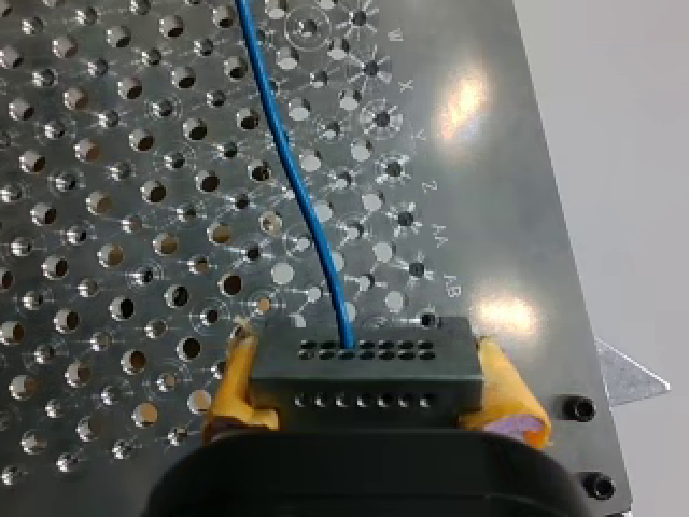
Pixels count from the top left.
<question>The spot at (621,281) is how far from the spot at (149,141)?
A) 8 inches
B) 4 inches</question>
<answer>A) 8 inches</answer>
<question>What distance is the spot at (644,446) from the camera at?
A) 6 inches
B) 10 inches</question>
<answer>B) 10 inches</answer>
<question>Give the 3D distance separating the spot at (461,240) and the spot at (76,470).
A) 4 inches
B) 7 inches</question>
<answer>B) 7 inches</answer>
<question>Compute the depth of the spot at (149,141) in camera coordinates.
A) 10 inches
B) 6 inches</question>
<answer>A) 10 inches</answer>
